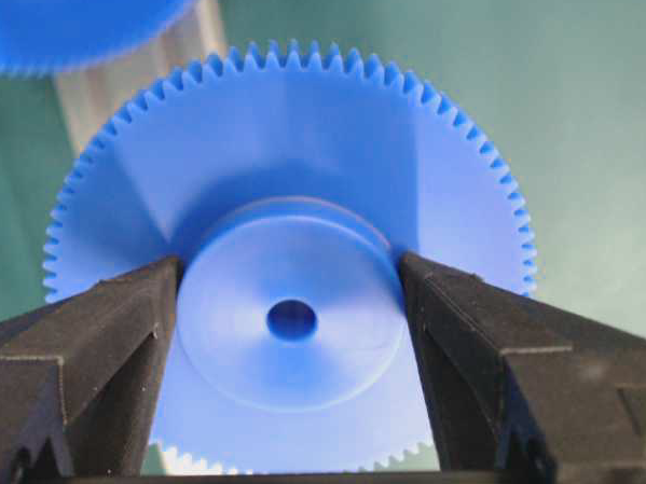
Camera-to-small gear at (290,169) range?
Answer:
around 15.5 cm
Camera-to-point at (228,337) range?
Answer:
around 15.4 cm
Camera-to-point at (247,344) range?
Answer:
around 15.6 cm
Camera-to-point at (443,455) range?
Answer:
around 13.5 cm
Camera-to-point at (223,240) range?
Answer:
around 14.5 cm
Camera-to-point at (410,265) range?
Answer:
around 15.1 cm
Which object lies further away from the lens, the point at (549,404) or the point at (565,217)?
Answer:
the point at (565,217)
